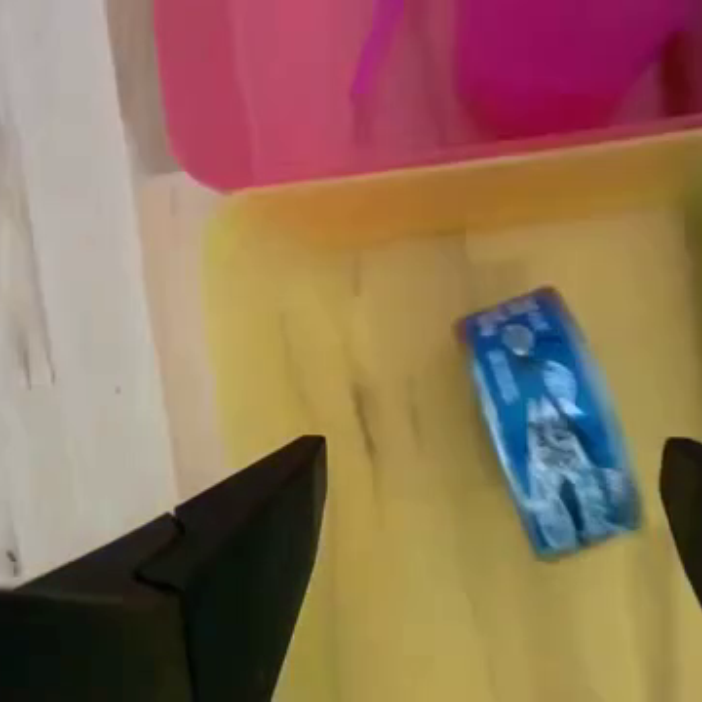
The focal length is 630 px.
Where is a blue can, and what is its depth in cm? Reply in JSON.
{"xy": [552, 424], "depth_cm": 21.8}
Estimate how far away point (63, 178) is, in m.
0.27
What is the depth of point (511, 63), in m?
0.25
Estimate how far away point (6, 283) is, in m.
0.27
